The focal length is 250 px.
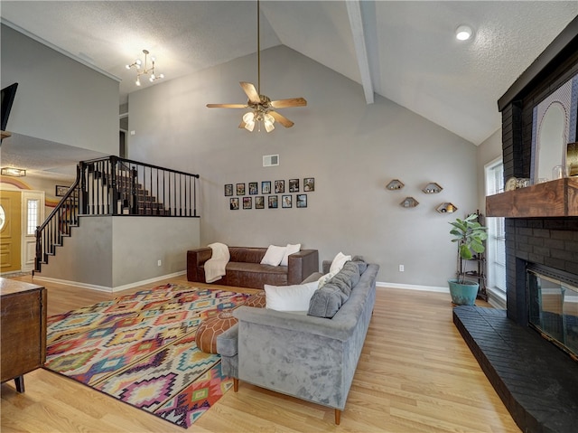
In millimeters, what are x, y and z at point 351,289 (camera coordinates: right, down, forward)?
(580, 676, 2320)

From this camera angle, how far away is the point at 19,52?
4.20 meters

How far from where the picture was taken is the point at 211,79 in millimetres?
6660

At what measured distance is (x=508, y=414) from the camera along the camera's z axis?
1.71 m

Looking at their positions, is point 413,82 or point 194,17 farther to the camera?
point 194,17

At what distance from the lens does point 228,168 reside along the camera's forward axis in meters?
6.40

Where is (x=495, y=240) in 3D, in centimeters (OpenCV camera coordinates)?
(323, 37, 393)

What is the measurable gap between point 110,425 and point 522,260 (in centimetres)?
389

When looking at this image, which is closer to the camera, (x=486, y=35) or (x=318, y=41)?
(x=486, y=35)

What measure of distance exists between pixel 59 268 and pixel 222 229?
3.51m

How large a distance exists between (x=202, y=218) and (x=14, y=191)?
4.74 metres

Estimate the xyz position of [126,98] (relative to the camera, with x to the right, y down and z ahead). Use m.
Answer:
(-5.34, -3.86, 8.27)

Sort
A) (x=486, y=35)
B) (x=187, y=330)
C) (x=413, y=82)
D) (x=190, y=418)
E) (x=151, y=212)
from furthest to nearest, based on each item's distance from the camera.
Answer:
(x=151, y=212) → (x=413, y=82) → (x=187, y=330) → (x=486, y=35) → (x=190, y=418)

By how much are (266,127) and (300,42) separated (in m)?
2.45

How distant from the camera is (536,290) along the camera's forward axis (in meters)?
2.50

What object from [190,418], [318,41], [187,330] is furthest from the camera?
[318,41]

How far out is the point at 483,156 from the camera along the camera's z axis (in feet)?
13.5

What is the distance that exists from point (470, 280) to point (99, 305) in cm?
613

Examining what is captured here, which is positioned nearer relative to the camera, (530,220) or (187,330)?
(530,220)

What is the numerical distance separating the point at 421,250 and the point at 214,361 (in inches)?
159

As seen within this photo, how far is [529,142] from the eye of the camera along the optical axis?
2.56 metres

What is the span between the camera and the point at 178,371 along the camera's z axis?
221cm

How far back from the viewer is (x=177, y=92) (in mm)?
7113
